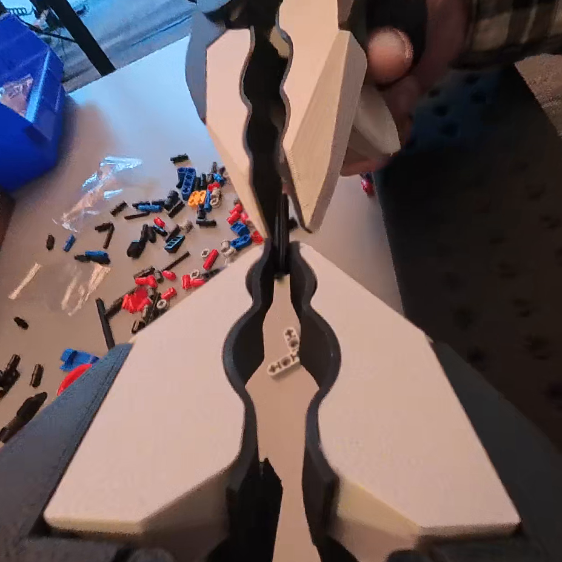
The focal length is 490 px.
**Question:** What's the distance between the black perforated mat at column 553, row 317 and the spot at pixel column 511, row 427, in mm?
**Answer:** approximately 144 mm

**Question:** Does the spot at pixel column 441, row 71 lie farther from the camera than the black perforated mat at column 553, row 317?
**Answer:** yes

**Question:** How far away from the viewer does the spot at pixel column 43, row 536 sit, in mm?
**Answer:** approximately 62 mm

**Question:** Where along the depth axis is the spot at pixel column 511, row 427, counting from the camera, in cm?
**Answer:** approximately 7.6 cm

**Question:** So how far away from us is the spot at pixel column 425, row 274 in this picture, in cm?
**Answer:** approximately 23.8 cm

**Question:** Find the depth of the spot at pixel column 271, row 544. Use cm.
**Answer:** approximately 20.8 cm

